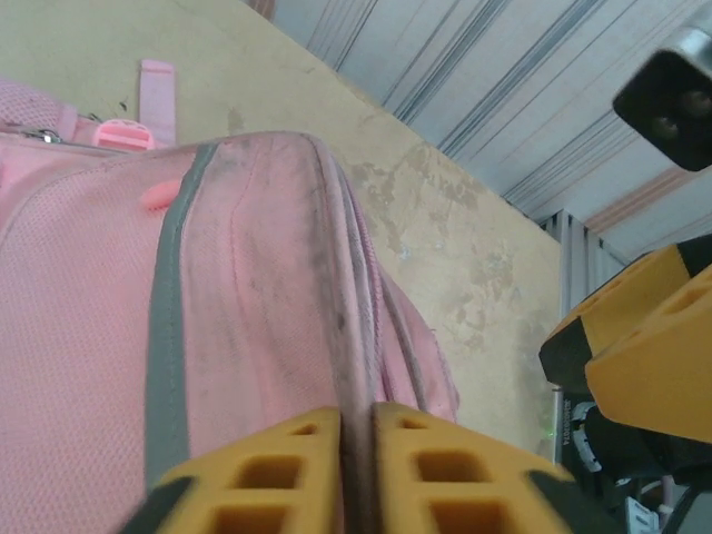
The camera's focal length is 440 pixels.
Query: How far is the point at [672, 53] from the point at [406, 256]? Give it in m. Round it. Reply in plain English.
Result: About 0.30 metres apart.
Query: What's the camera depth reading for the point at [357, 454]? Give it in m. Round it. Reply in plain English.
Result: About 0.08 metres.
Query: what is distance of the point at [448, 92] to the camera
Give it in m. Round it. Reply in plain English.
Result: It's about 0.54 metres away.
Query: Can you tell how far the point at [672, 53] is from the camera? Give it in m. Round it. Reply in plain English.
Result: That's 0.12 metres.
